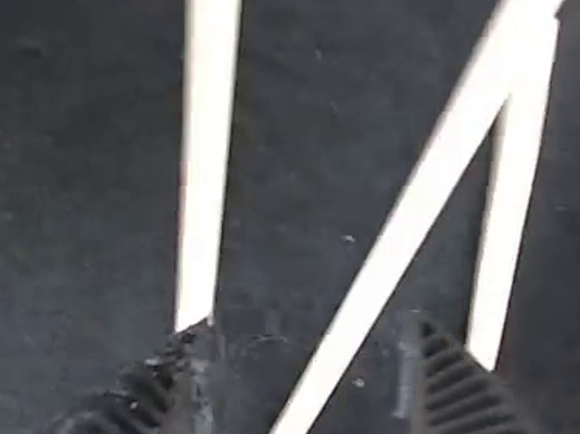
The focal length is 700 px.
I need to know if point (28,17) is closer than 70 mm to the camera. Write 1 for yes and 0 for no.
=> 0
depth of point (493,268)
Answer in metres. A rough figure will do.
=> The camera is 0.14 m from point (493,268).
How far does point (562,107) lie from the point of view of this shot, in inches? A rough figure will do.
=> I'd say 5 in.
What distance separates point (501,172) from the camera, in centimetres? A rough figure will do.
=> The depth is 13 cm.
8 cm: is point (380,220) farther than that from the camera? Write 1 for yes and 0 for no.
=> 1
